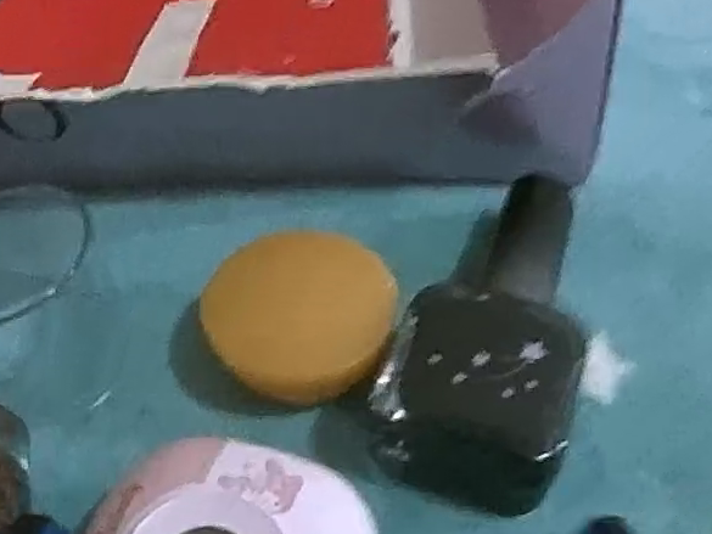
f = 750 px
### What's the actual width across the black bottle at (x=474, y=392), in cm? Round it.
3 centimeters

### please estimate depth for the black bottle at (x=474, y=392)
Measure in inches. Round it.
5 inches

